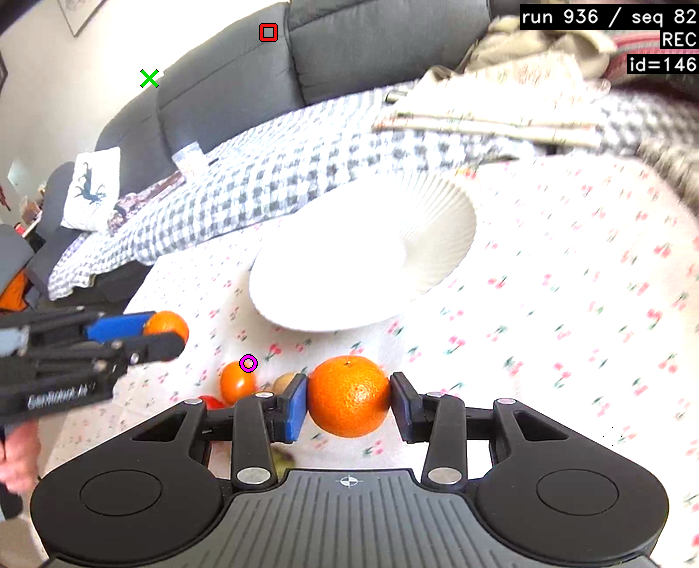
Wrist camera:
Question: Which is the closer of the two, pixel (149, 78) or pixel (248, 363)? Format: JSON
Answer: {"result": "pixel (248, 363)"}

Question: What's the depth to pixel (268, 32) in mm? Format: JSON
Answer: {"result_mm": 721}

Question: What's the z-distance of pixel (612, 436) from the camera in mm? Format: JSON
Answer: {"result_mm": 127}

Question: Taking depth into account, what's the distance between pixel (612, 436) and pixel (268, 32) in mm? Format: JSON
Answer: {"result_mm": 1153}

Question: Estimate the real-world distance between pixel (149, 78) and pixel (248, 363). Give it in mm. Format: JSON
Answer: {"result_mm": 1502}

